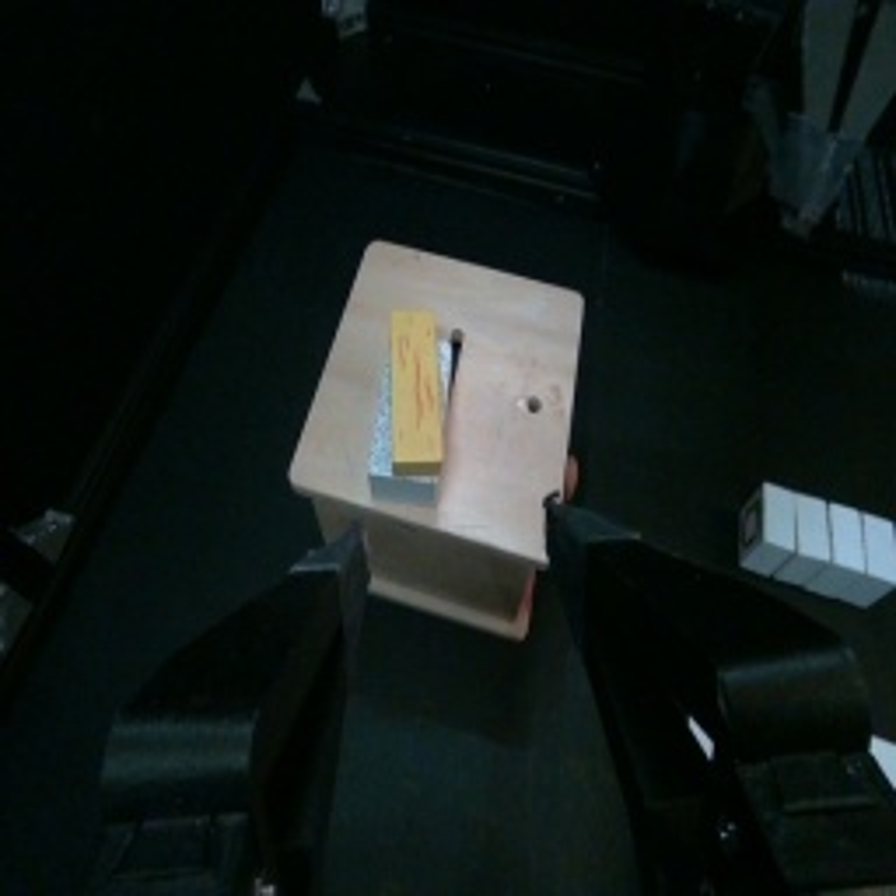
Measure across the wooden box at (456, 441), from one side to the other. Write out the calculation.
Actual size ≈ 14.6 cm
Edges: (313, 403), (560, 469)
Apparent size = sqrt((560 - 313)^2 + (469 - 403)^2) = 256 px
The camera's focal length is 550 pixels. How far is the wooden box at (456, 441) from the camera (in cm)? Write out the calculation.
Distance from the camera = focal length * actual size / apparent size = 550 * 14.6 / 256 = 31.4 cm
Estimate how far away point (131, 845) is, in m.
0.07
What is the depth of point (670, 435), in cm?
45.1
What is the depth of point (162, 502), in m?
0.42
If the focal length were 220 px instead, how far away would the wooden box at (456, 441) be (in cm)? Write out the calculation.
Distance from the camera = focal length * actual size / apparent size = 220 * 14.6 / 256 = 12.5 cm
